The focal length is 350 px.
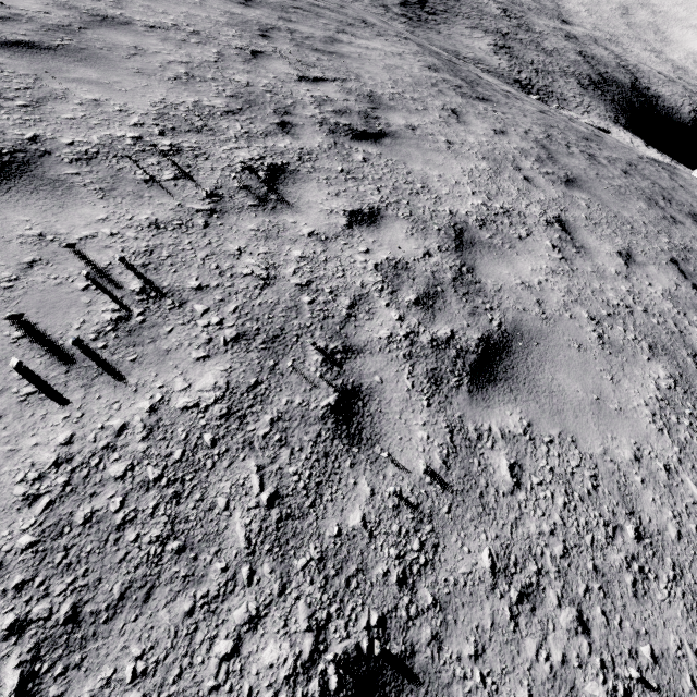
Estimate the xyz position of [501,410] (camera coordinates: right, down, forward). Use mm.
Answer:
(1093, 439, 2488)

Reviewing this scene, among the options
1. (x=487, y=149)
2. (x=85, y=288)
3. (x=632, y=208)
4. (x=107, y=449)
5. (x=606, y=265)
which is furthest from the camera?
(x=632, y=208)

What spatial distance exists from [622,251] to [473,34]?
295 feet

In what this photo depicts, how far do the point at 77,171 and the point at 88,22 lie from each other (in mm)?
3772

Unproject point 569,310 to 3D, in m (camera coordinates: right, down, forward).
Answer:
(2.29, -0.39, 3.61)

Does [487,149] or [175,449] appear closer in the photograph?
[175,449]

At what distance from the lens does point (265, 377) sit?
210cm

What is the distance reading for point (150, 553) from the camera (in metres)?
1.44

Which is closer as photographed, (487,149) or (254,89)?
(254,89)

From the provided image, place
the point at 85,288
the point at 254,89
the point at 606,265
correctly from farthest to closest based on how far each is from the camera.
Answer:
the point at 254,89 > the point at 606,265 > the point at 85,288

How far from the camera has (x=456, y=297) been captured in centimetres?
320

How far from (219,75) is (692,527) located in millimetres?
6992

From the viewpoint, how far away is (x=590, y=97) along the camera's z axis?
222 feet

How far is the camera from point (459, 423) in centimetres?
230

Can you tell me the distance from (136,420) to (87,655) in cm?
89

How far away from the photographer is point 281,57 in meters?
6.35

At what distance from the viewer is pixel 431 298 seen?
3.08m

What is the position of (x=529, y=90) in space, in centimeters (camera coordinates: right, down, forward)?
(2980, -4233, 5728)

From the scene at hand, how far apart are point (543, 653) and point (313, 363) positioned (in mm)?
1870

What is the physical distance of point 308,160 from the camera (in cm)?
409

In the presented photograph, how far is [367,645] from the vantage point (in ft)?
4.81

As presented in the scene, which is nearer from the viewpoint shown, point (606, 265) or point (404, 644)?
point (404, 644)

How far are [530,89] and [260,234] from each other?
75.7 metres
